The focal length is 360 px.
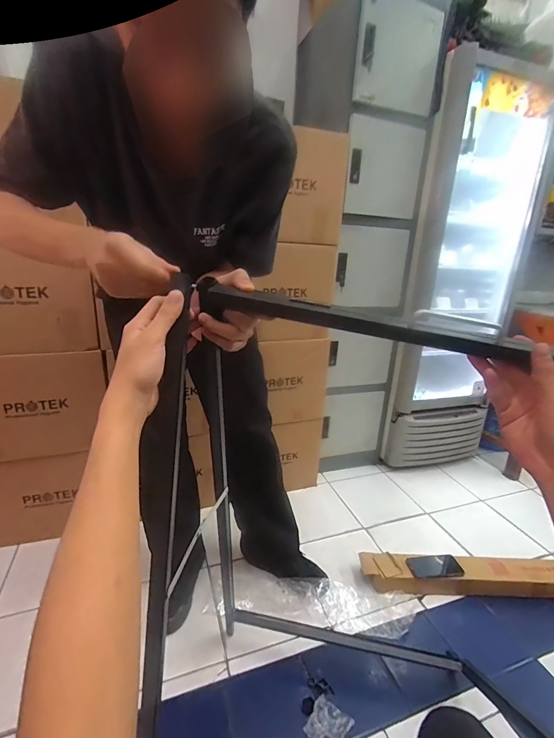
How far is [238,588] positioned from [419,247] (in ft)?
4.555

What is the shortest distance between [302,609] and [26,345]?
44.05 inches

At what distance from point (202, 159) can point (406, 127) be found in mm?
1100

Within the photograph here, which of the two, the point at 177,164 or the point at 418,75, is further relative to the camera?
the point at 418,75

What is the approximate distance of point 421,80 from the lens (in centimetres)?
123.8

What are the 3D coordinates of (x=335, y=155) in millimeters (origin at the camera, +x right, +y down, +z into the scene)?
(184, -672, 1135)

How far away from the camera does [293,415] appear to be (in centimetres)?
151.4

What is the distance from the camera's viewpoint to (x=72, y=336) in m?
1.109

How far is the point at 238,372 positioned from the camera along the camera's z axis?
1029mm

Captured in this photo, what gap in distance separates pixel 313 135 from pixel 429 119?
19.88 inches

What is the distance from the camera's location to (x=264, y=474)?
3.590 feet

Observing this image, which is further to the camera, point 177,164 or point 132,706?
point 177,164

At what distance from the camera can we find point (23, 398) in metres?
1.090

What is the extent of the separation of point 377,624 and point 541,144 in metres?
1.851

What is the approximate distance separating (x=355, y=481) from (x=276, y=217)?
4.332 feet

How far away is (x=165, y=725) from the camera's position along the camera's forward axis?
77.1 cm

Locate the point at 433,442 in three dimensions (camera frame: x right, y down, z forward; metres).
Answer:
(0.734, 0.347, 1.691)

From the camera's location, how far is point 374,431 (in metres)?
1.681

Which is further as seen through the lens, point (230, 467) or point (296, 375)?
point (296, 375)

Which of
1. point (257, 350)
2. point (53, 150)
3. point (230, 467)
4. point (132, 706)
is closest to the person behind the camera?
point (132, 706)

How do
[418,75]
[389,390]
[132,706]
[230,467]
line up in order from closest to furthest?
1. [132,706]
2. [230,467]
3. [418,75]
4. [389,390]

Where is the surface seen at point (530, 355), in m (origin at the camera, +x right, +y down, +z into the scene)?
(0.272, -0.014, 0.387)

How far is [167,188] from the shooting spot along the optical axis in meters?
0.625
